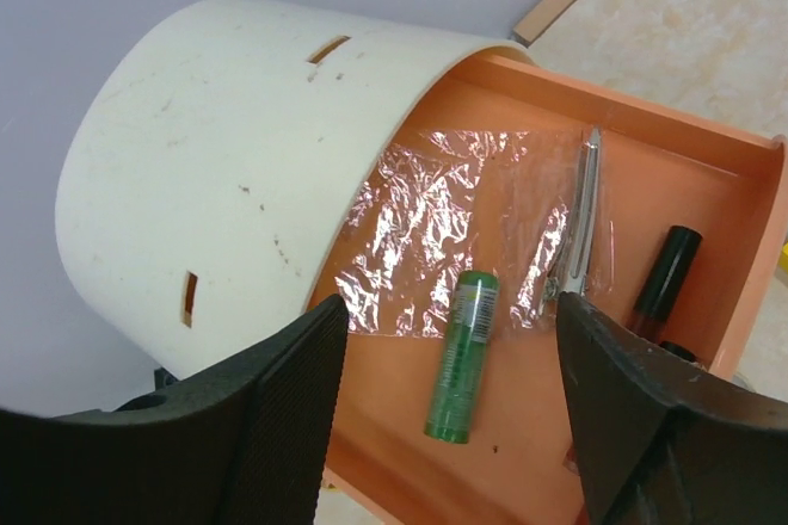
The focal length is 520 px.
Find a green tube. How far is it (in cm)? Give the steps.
Location: (475, 292)
Endpoints: (445, 440), (479, 272)
Span in the image = √((479 - 445)² + (440 - 272)²) = 171 px
Real span ≈ 6.7 cm
Distance = focal length · real span / span in the image = 520 · 6.7 / 171 = 20.4 cm
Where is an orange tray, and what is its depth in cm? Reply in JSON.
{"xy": [694, 173], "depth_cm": 21.4}
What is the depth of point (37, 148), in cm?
29.6
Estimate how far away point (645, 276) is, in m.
0.21
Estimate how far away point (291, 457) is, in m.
0.10
